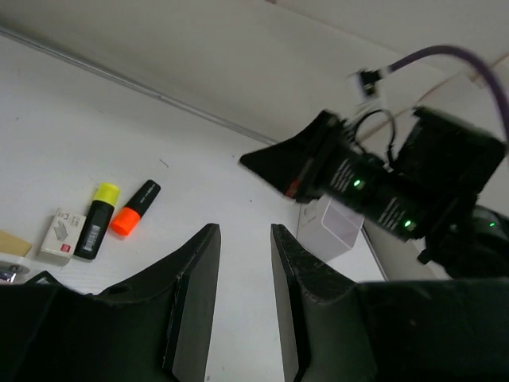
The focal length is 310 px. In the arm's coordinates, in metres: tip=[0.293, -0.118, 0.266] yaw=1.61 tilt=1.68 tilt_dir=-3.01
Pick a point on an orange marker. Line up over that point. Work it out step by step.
Orange marker: pixel (131, 214)
Going straight down, the gripper lands at: (79, 371)
Gap right in the image ≈ -0.012 m, ignoring height (the point only appears right of the landing spot because of the viewpoint)
Gap up in the image ≈ 0.179 m
Image right, in the arm's axes = (cos(yaw), sin(yaw)) = (cos(1.61), sin(1.61)) = (-0.039, 0.999)
Image up, in the arm's axes = (-sin(yaw), cos(yaw)) = (-0.999, -0.039)
Move = gap right × image right + gap up × image up = -0.012 × (-0.039, 0.999) + 0.179 × (-0.999, -0.039) = (-0.178, -0.019) m
Target = tip + move = (0.293, -0.118) + (-0.178, -0.019) = (0.115, -0.137) m
Length of the move = √((-0.178)² + (-0.019)²) = 0.179 m
Lined up before the move (within 0.02 m)? 0.179 ≥ 0.02, so no
